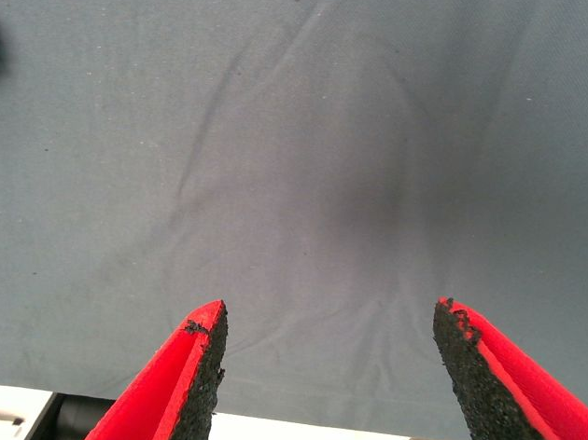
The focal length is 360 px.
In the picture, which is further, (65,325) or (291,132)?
(65,325)

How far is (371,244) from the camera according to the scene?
23.2 cm

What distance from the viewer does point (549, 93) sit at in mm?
182

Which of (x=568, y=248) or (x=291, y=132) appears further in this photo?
(x=568, y=248)

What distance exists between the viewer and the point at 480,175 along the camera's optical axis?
0.673 ft

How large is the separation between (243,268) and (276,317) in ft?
0.163

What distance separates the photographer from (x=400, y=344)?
0.903 feet

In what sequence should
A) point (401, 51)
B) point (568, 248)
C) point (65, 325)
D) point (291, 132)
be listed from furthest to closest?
point (65, 325), point (568, 248), point (291, 132), point (401, 51)

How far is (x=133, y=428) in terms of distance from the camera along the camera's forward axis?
0.194ft

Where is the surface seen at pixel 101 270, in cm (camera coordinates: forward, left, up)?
(25.1, 13.4, -3.5)

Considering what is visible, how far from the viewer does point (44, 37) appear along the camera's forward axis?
0.183 meters

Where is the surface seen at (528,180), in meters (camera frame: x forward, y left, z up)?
(0.205, -0.138, 0.023)

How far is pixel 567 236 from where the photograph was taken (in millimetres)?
222

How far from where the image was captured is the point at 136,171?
0.214 meters

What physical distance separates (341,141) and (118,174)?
134 millimetres

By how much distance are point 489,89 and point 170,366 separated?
0.195 m

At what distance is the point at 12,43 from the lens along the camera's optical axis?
0.185 metres

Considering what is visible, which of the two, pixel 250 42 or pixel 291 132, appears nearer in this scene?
pixel 250 42

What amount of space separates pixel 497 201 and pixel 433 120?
0.219ft

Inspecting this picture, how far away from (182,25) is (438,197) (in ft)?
0.554

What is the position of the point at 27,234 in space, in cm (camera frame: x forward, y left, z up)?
(23.9, 17.7, -1.0)

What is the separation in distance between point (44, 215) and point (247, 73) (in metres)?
0.162

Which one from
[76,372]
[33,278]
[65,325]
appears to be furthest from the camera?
[76,372]
